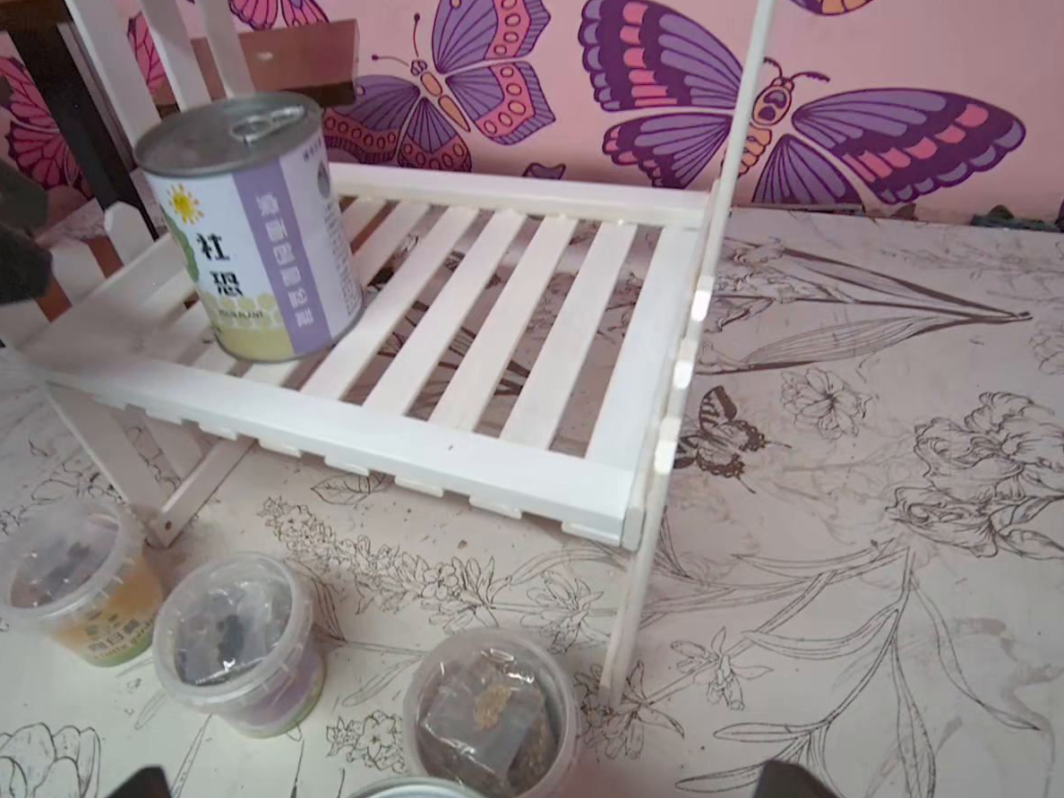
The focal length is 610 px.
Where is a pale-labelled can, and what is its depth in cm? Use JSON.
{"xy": [234, 161], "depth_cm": 22.1}
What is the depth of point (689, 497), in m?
0.370
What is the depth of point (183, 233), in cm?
24.0
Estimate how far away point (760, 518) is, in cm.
35.4
